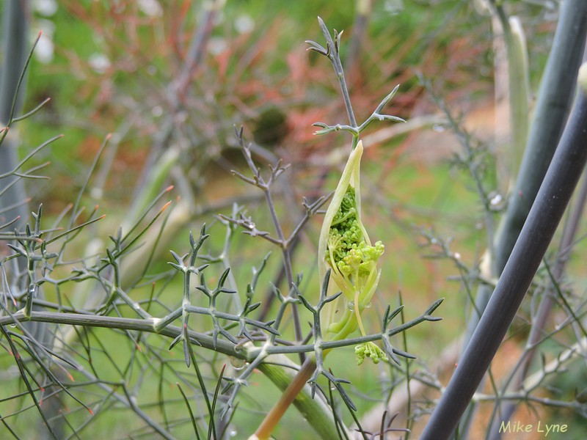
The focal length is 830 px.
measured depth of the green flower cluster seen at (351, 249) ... 8 in.
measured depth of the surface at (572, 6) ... 10 in.
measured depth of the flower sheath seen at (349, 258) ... 8 in.
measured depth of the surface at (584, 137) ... 8 in.
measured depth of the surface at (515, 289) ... 8 in.
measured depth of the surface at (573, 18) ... 10 in.
